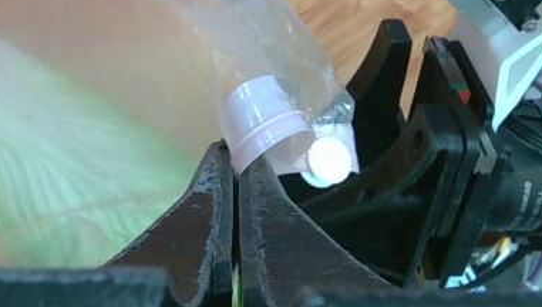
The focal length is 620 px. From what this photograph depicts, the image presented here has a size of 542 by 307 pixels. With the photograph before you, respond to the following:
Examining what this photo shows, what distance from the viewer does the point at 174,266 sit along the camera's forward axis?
3.19 inches

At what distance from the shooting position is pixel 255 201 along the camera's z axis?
10.8 centimetres

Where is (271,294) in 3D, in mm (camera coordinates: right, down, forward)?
(0, 15, 70)

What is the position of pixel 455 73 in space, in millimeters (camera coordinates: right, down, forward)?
(73, -32, 244)

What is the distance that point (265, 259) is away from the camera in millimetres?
85

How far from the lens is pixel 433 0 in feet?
2.028

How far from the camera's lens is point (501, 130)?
251mm

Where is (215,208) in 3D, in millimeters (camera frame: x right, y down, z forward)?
(-9, 9, 105)

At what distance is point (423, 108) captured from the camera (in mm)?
230

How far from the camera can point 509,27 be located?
0.704 ft

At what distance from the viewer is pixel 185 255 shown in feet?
0.281

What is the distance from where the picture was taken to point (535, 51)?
0.216 metres
